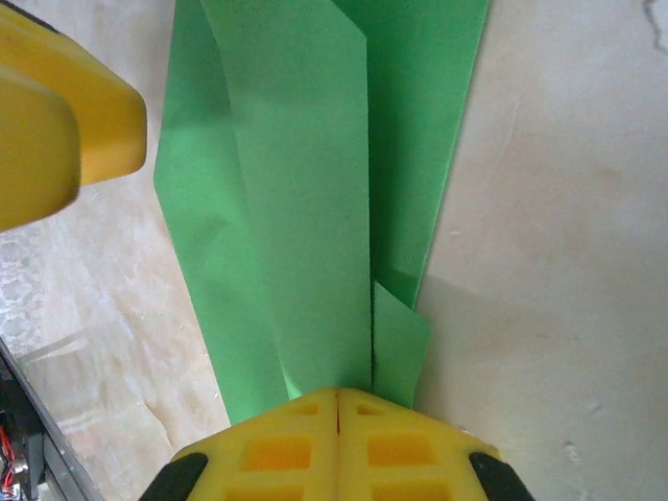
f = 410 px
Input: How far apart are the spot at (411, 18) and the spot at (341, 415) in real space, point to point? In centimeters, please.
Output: 7
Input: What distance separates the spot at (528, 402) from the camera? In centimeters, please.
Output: 7
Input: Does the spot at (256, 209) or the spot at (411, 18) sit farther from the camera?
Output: spot at (256, 209)
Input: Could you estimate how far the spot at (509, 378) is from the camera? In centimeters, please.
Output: 7
